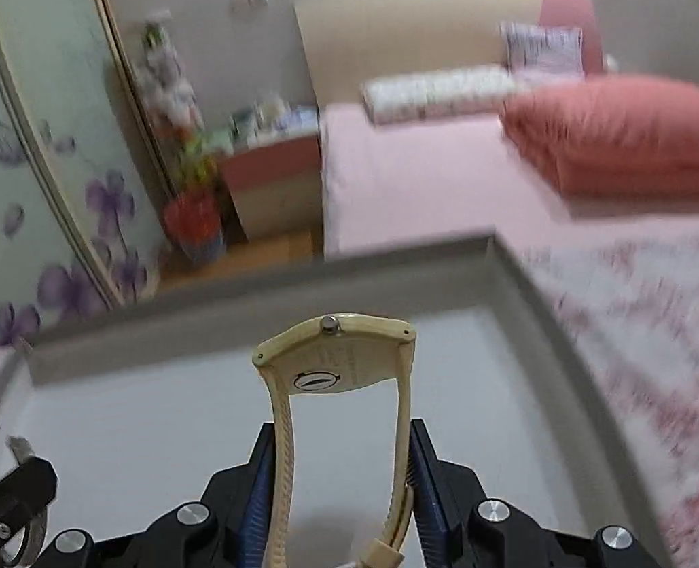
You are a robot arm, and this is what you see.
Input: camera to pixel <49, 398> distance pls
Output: Roughly 8.7 inches.
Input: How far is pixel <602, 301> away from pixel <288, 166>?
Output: Roughly 64.8 inches.
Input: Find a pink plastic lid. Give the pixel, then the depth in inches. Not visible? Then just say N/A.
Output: N/A
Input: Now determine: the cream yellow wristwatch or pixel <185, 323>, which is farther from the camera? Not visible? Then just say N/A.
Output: Pixel <185, 323>.
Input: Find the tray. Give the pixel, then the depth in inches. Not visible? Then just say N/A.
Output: <541, 322>, 6.8 inches
